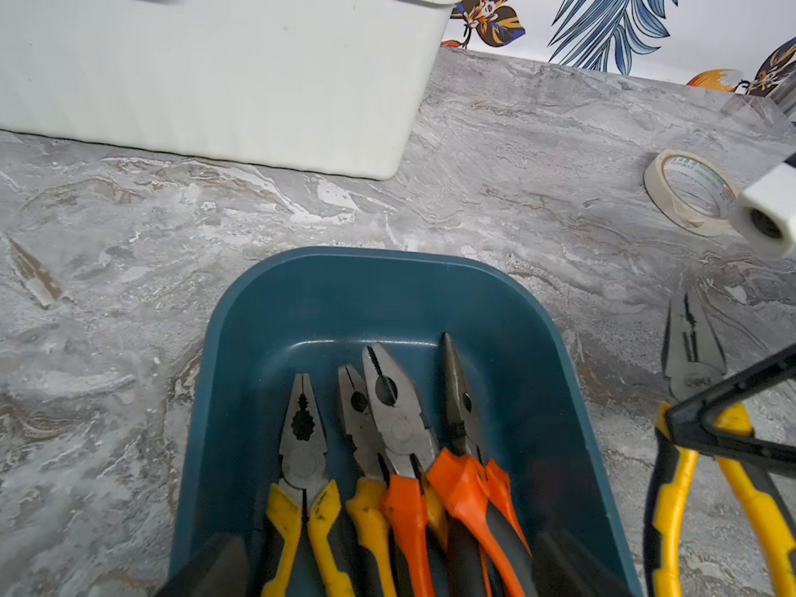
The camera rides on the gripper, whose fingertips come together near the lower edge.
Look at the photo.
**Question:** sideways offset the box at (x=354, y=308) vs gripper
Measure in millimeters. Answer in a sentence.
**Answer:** The left/right displacement of the box at (x=354, y=308) relative to the tool tip is 21 millimetres left.

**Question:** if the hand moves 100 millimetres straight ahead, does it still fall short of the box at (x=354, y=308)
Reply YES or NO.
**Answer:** YES.

